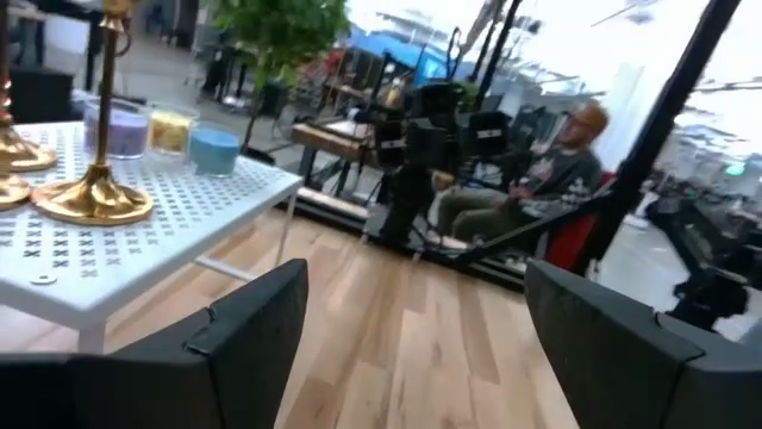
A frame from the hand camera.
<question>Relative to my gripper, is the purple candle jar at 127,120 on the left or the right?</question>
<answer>left</answer>
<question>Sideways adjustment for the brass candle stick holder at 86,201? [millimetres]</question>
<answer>left by 208 millimetres</answer>
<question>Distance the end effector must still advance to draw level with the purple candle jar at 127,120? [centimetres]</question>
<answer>~28.3 centimetres</answer>
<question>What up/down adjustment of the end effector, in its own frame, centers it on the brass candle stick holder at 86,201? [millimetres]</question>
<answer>down by 21 millimetres</answer>
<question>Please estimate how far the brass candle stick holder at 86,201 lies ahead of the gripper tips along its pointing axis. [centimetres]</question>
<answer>~14.4 centimetres</answer>
